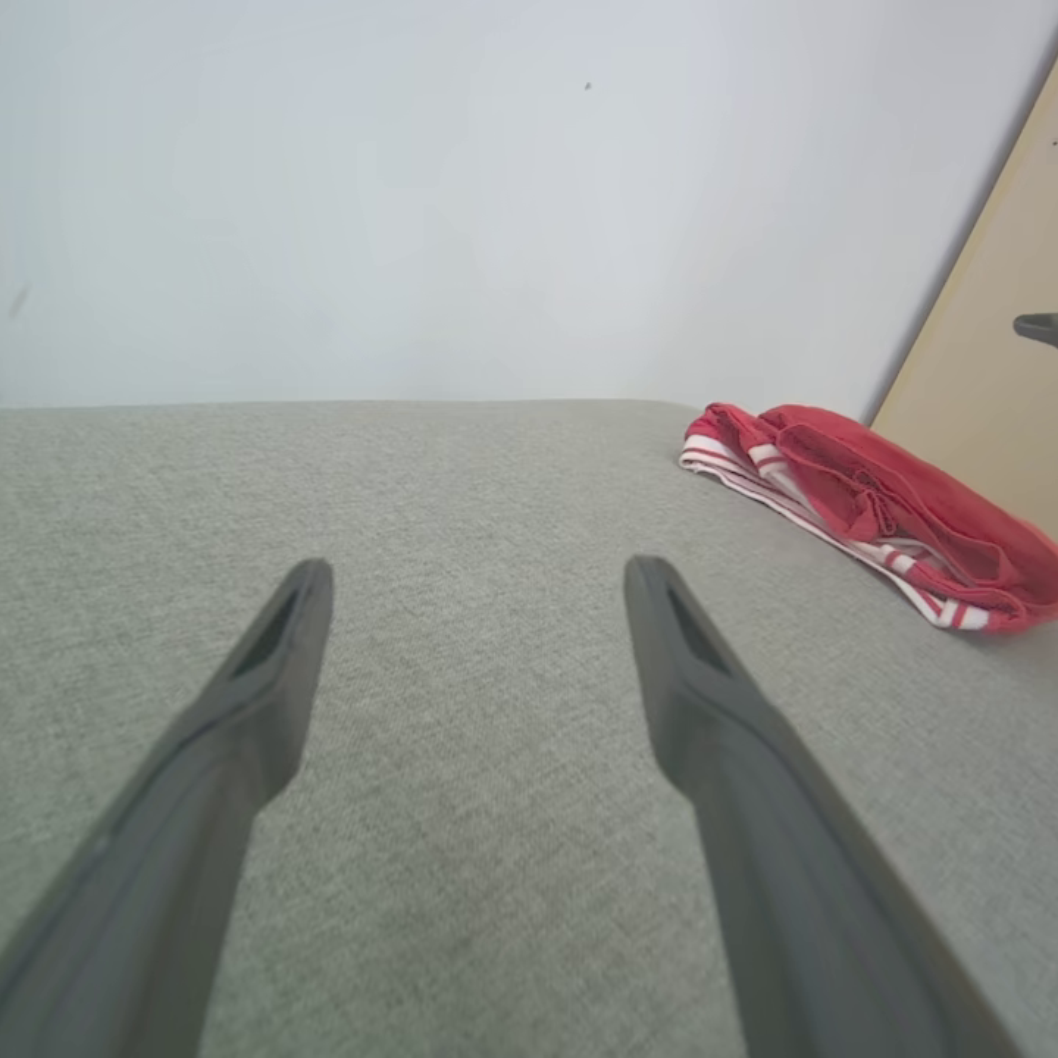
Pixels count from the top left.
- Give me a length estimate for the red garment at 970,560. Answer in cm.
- I'd say 18.2 cm.
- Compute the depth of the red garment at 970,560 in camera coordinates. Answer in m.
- It's 0.297 m away.
